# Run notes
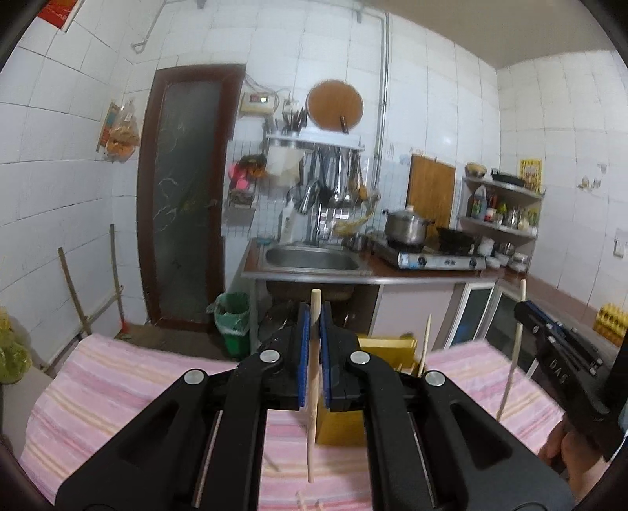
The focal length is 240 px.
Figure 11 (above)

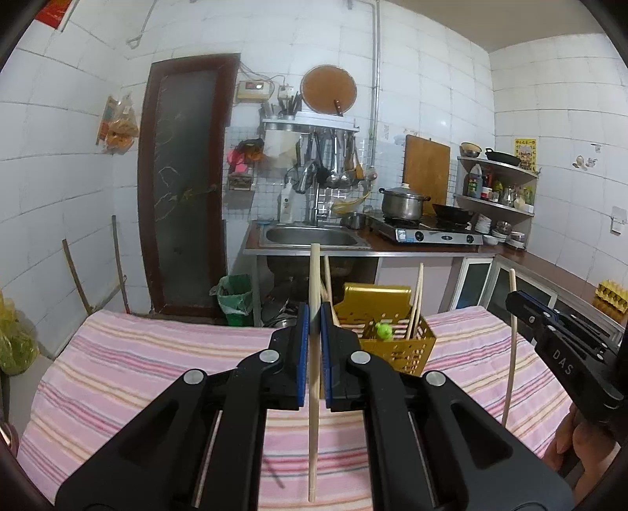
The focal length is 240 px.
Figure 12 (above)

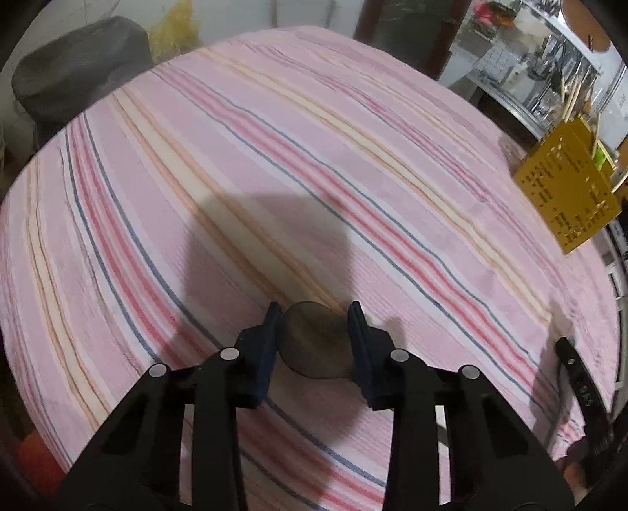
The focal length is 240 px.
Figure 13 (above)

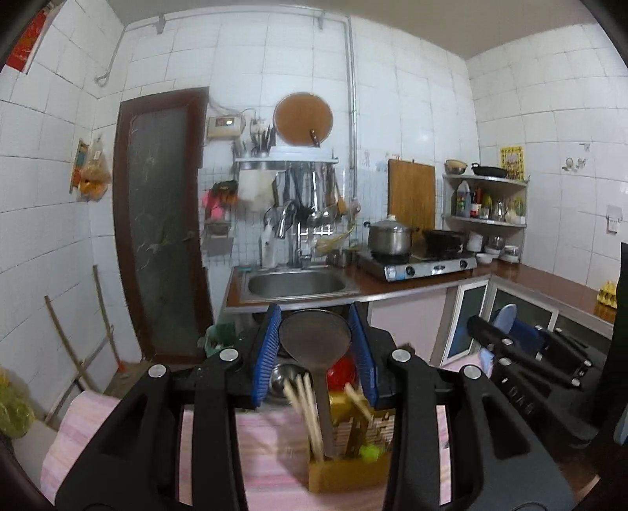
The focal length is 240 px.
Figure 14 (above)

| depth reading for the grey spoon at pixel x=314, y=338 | 12 centimetres. |
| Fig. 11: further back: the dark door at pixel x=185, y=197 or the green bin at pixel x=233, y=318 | The dark door. |
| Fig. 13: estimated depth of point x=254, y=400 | 6 centimetres. |
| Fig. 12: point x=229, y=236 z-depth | 153 centimetres. |
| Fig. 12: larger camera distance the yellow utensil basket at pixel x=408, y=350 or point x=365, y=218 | Point x=365, y=218. |
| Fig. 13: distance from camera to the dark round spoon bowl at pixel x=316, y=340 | 11 centimetres. |
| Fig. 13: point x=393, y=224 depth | 16 centimetres. |
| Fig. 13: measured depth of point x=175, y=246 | 13 centimetres. |
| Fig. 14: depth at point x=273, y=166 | 131 centimetres. |
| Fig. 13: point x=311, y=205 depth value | 16 centimetres. |
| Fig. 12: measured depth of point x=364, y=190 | 157 centimetres. |
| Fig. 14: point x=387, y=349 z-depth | 8 centimetres. |
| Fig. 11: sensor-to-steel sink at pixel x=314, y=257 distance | 125 centimetres. |
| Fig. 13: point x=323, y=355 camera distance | 11 centimetres. |
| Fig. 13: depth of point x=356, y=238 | 15 centimetres. |
